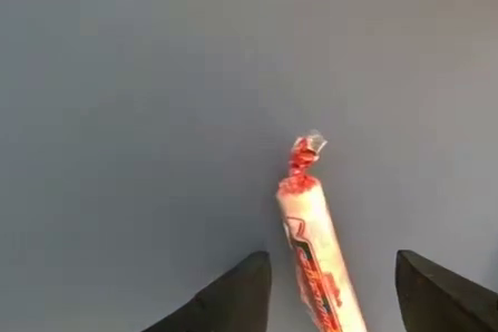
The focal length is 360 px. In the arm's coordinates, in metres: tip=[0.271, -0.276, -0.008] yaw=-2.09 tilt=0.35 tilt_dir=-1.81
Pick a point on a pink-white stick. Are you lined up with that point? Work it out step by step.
Pink-white stick: pixel (322, 265)
Where the gripper would land: (331, 263)
Gap right in the image ≈ -0.007 m
Gap up in the image ≈ 0.004 m
Image right, in the arm's axes = (cos(yaw), sin(yaw)) = (cos(-2.09), sin(-2.09)) = (-0.496, -0.868)
Image up, in the arm's axes = (-sin(yaw), cos(yaw)) = (0.868, -0.496)
Move = gap right × image right + gap up × image up = -0.007 × (-0.496, -0.868) + 0.004 × (0.868, -0.496) = (0.007, 0.004) m
Target = tip + move = (0.271, -0.276) + (0.007, 0.004) = (0.278, -0.272) m
Distance to move = √(0.007² + 0.004²) = 0.008 m
Lined up (within 0.02 m)? 0.008 < 0.02, so yes
